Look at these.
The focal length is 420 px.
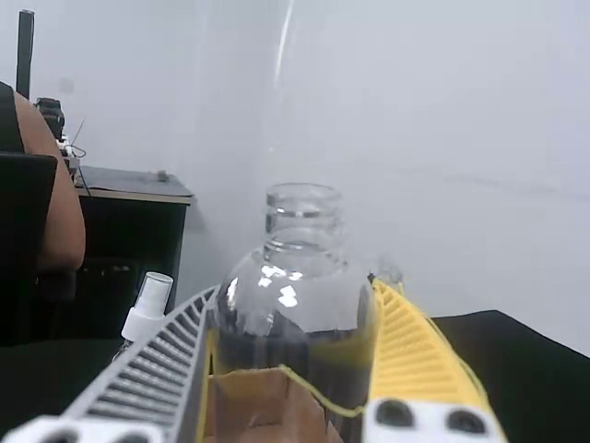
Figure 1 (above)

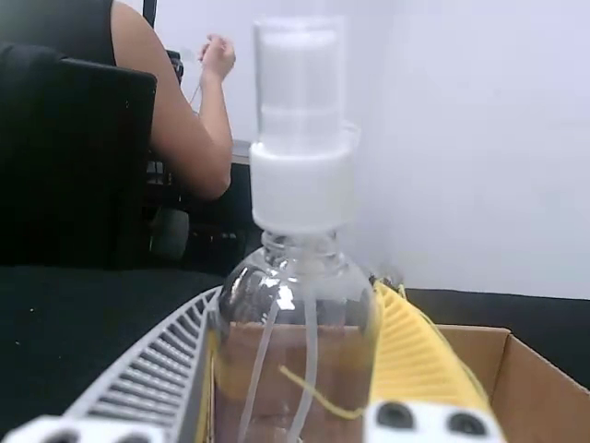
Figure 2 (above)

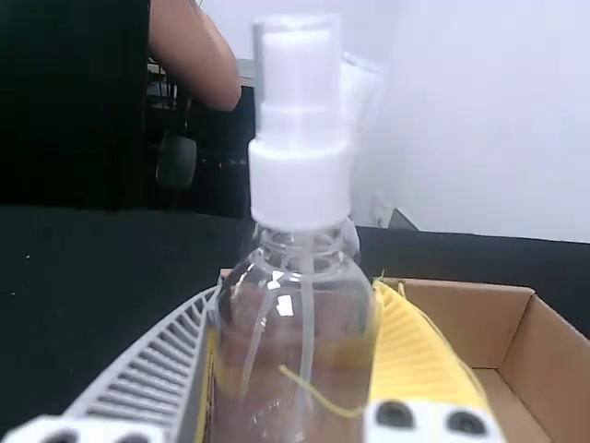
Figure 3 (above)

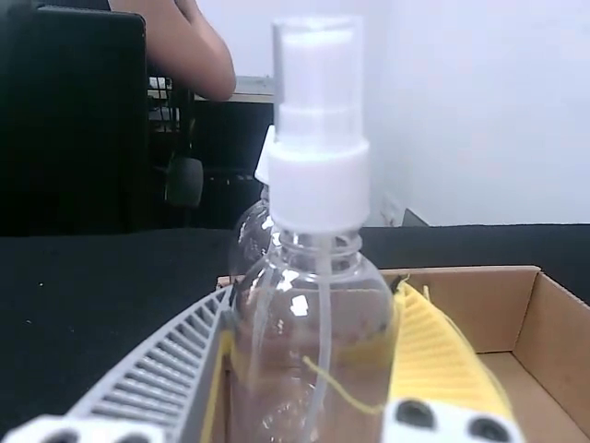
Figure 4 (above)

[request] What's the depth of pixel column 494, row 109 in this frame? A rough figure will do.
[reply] The depth of pixel column 494, row 109 is 1.0 m.
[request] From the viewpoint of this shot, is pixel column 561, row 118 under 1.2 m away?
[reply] Yep.
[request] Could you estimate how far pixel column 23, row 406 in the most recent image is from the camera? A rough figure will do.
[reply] The range from the camera to pixel column 23, row 406 in the most recent image is 0.2 m.
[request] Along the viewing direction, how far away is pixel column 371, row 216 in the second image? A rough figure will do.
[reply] The camera sees pixel column 371, row 216 in the second image at a depth of 1.5 m.
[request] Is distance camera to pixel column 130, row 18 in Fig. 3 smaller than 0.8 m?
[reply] Yep.
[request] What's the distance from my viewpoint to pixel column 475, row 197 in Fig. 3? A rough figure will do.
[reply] Seen from the camera, pixel column 475, row 197 in Fig. 3 lies at a depth of 1.0 m.
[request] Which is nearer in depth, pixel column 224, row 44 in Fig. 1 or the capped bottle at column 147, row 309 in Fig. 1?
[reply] Comparing pixel column 224, row 44 in Fig. 1 and the capped bottle at column 147, row 309 in Fig. 1, the smaller distance from the camera belongs to the capped bottle at column 147, row 309 in Fig. 1.
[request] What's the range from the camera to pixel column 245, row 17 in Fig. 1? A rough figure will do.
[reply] Seen from the camera, pixel column 245, row 17 in Fig. 1 lies at a depth of 1.9 m.
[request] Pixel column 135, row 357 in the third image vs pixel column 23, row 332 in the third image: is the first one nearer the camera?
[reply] Yep.
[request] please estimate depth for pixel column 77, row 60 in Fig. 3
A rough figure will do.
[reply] From the lens, pixel column 77, row 60 in Fig. 3 is about 0.5 m away.
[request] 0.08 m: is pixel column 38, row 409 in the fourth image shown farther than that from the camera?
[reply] Yep.
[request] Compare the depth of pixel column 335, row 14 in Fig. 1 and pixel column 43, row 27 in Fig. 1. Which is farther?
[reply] Of the two, pixel column 335, row 14 in Fig. 1 and pixel column 43, row 27 in Fig. 1, the farther is pixel column 43, row 27 in Fig. 1.
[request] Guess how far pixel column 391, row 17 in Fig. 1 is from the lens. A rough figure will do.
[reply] The camera's distance to pixel column 391, row 17 in Fig. 1 comes out to 1.1 m.
